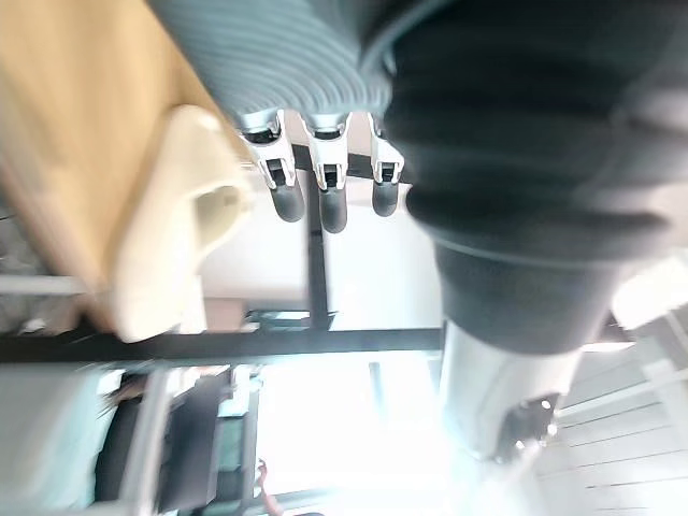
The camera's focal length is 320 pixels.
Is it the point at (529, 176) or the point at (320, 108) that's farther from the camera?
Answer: The point at (320, 108).
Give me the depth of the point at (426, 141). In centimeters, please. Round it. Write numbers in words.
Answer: Five centimetres.
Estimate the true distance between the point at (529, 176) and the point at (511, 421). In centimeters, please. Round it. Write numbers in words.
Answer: Six centimetres.
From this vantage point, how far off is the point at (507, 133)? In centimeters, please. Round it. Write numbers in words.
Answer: Five centimetres.
